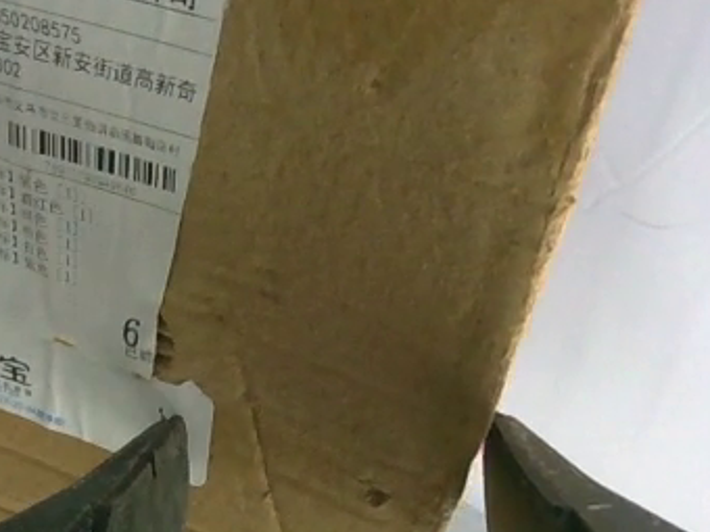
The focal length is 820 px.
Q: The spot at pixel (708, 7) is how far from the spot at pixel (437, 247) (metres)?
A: Somewhere around 0.618 m.
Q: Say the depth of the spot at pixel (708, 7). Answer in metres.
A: It's roughly 0.642 m from the lens.
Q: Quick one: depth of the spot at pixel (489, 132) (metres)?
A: The depth is 0.107 m.
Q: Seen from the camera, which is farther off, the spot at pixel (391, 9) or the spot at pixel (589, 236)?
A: It would be the spot at pixel (589, 236).
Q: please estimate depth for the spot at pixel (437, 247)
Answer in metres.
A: 0.116 m.
